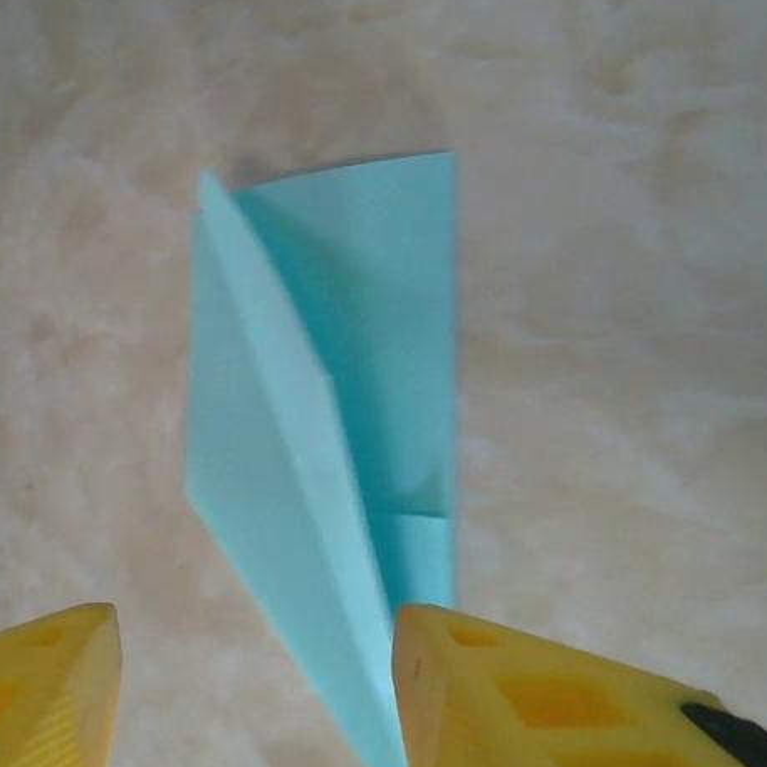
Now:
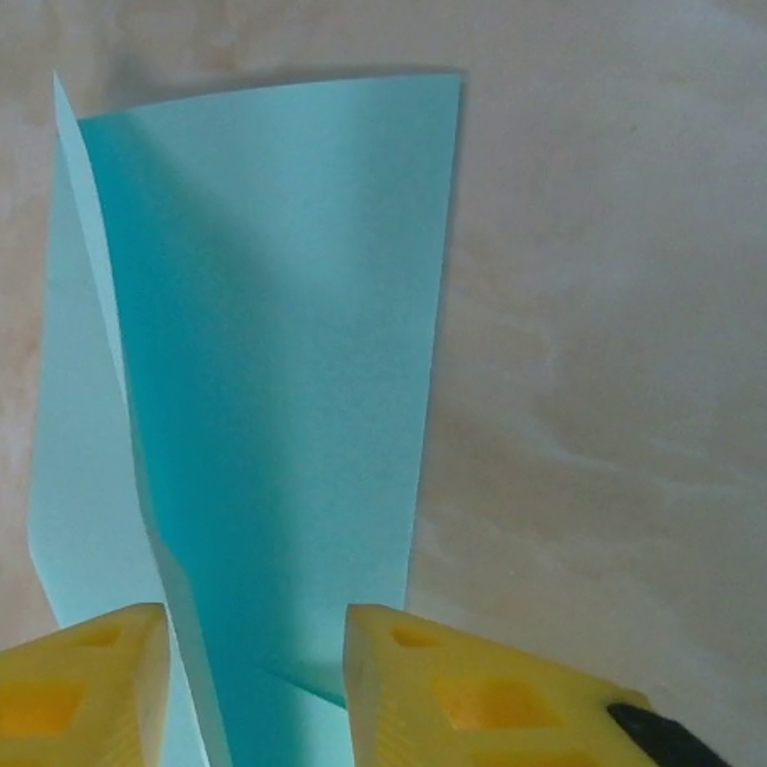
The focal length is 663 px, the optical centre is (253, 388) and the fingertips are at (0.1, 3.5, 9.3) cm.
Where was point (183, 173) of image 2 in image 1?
[294, 221]
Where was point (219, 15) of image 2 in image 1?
[303, 133]
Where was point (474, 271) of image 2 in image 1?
[471, 255]
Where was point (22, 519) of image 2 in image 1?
[178, 470]
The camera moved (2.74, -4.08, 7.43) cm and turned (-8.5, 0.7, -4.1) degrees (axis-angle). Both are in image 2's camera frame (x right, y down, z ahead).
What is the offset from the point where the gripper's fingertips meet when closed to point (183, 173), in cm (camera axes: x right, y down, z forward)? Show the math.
Same point in image 1: (294, 221)
Lens distortion: small
Without the rotation = (294, 221) rotated by (8.5, -0.7, 4.1) degrees = (304, 115)
Parallax in x = 304 - 183 = 121 px
Pixels from centre = 304 - 253 = 51 px
Depth = (focal length * move right - pixels from centre * move ahead) / parallax = (663 * 2.74 - 51 * 7.43) / 121 = (1816.62 - 378.93) / 121 = 1437.69 / 121 = 11.9 cm
Right of the camera = (x - centre x) * depth / focal length = (183 - 253) * 11.9 / 663 = -1.3 cm
Down from the camera = (y - centre y) * depth / focal length = (173 - 388) * 11.9 / 663 = -3.9 cm
From the fingertips = (right, down, depth) - fingertips = (-1.3, -3.9, 11.9) - (0.1, 3.5, 9.3) = (-1.4, -7.4, 2.6) cm
Between the fingers? no
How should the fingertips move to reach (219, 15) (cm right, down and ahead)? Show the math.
Same point in image 1: (303, 133)
Lens distortion: small
Without the rotation = (303, 133) rotated by (8.5, -0.7, 4.1) degrees = (321, 17)
Parallax in x = 321 - 219 = 102 px
Pixels from centre = 321 - 253 = 68 px
Depth = (focal length * move right - pixels from centre * move ahead) / parallax = (663 * 2.74 - 68 * 7.43) / 102 = (1816.62 - 505.24) / 102 = 1311.38 / 102 = 12.9 cm
Right of the camera = (x - centre x) * depth / focal length = (219 - 253) * 12.9 / 663 = -0.7 cm
Down from the camera = (y - centre y) * depth / focal length = (15 - 388) * 12.9 / 663 = -7.3 cm
From the fingertips = (right, down, depth) - fingertips = (-0.7, -7.3, 12.9) - (0.1, 3.5, 9.3) = (-0.8, -10.8, 3.6) cm
Between the fingers? no
